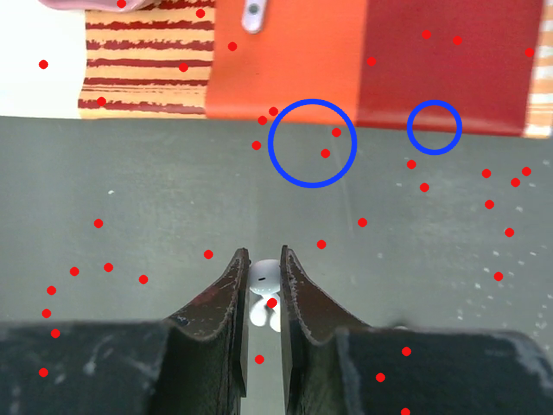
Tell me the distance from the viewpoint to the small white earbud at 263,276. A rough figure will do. 15 cm.
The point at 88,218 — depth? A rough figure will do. Maybe 25 cm.
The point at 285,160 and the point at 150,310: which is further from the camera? The point at 150,310 is the farther one.
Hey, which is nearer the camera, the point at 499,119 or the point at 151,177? The point at 499,119 is closer to the camera.
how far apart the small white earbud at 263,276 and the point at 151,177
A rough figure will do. approx 13 cm
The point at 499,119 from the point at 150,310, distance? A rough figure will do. That's roughly 26 cm.
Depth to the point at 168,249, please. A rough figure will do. I'd say 25 cm.
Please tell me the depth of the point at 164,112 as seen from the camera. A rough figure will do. About 22 cm.
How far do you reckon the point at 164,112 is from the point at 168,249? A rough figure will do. It's about 10 cm.
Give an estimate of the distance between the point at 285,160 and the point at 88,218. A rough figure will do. Approximately 16 cm.
